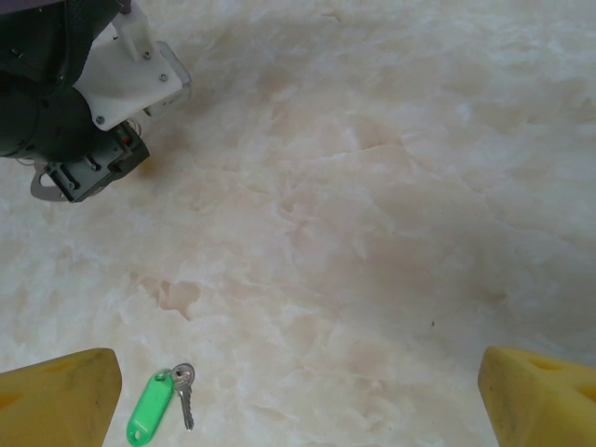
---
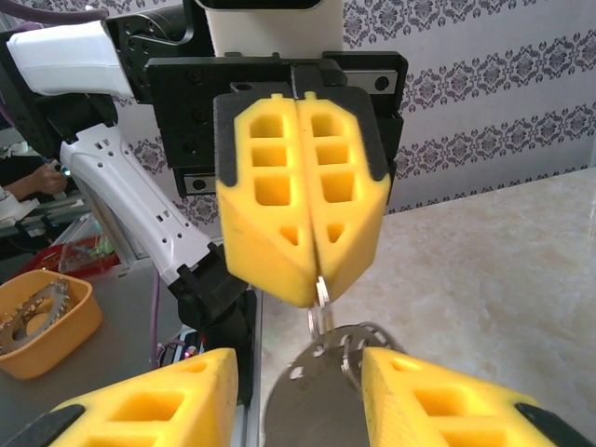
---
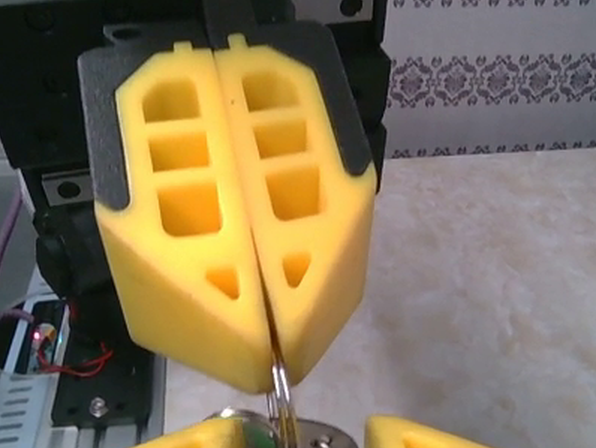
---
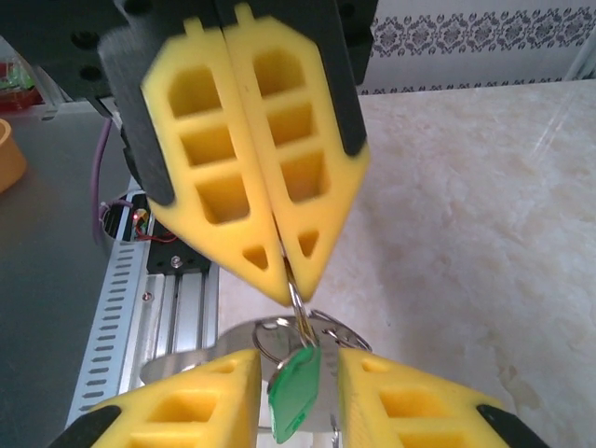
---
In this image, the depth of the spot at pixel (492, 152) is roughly 0.554 meters.
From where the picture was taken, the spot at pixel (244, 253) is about 0.082 meters away.
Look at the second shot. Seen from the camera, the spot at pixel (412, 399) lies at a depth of 0.066 meters.
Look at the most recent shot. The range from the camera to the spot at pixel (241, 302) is 0.392 meters.
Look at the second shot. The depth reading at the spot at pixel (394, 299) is 0.521 meters.
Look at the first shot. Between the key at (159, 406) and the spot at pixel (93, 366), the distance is 0.189 meters.
